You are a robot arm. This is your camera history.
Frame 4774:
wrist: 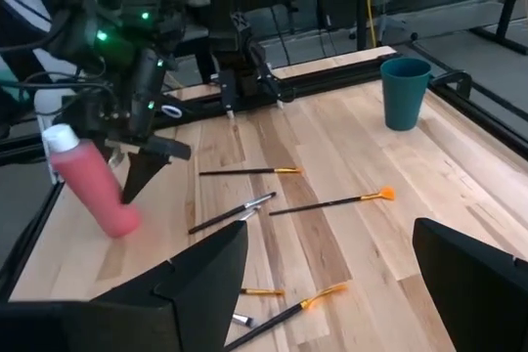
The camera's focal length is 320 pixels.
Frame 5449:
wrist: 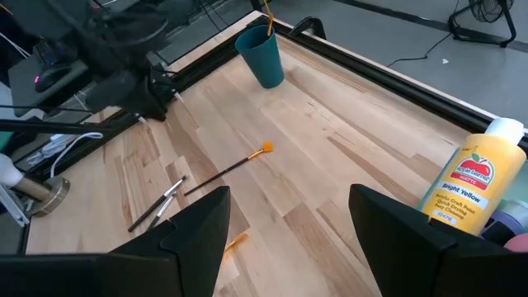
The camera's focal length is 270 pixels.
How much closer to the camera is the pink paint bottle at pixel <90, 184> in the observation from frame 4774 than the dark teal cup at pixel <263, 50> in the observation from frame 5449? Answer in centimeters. 10.7 centimetres
